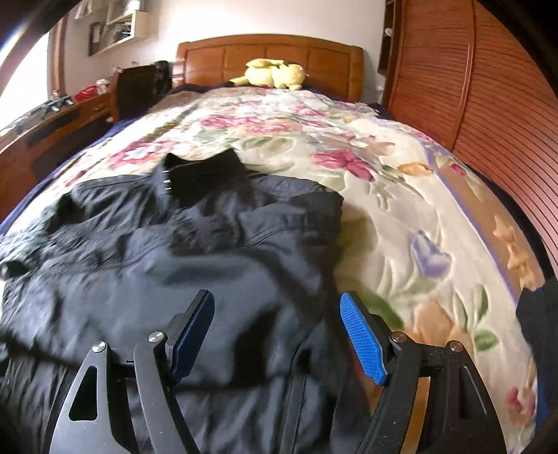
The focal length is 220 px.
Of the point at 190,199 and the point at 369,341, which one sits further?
the point at 190,199

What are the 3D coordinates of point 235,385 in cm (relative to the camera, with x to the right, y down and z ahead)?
(-3.2, 11.1, 14.2)

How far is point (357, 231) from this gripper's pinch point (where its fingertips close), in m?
0.213

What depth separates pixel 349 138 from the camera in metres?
0.636

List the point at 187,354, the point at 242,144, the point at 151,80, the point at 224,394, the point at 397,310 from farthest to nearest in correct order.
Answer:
the point at 151,80 → the point at 242,144 → the point at 397,310 → the point at 224,394 → the point at 187,354

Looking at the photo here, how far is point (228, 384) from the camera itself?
5.56 inches

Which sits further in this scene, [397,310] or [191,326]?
[397,310]

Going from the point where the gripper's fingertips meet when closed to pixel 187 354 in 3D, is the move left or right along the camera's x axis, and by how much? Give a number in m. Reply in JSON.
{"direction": "left", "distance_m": 0.036}

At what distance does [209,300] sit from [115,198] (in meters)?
0.336

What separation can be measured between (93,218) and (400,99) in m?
1.528

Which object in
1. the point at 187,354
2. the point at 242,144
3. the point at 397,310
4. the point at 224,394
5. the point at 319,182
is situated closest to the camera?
the point at 187,354

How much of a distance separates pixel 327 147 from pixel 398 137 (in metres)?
0.260

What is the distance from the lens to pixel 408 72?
2.766 ft

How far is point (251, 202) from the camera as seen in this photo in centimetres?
32.6

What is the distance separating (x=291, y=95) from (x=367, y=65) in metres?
0.848

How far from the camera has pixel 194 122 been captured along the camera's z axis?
0.699m

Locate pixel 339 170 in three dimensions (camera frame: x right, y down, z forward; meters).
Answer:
(0.128, -0.146, 0.435)

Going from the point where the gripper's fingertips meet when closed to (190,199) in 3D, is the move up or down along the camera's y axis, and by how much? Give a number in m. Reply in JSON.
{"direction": "up", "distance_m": 0.099}

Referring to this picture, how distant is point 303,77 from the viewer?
112.6 cm

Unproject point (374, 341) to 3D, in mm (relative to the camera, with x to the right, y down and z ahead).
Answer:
(37, 39, 73)

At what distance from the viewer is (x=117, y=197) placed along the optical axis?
310mm

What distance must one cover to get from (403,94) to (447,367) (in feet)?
4.806

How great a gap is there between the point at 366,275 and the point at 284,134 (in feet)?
1.617

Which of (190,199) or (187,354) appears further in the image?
(190,199)

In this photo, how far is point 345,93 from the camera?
1351 mm

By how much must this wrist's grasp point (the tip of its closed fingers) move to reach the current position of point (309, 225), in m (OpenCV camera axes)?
(0.034, -0.053, 0.120)

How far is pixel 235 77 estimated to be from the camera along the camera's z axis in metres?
1.275
